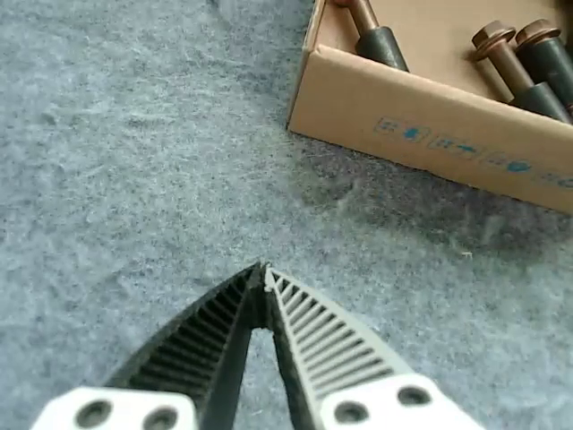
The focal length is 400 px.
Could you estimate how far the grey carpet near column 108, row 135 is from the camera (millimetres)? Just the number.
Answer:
169
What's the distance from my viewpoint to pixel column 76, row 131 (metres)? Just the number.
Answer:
0.168
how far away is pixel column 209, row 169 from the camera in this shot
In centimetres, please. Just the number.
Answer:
16.9
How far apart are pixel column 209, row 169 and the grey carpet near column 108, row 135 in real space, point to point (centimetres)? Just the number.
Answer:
4.4
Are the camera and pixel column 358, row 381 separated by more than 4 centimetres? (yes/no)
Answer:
yes
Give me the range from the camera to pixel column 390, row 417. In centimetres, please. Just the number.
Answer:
7.0
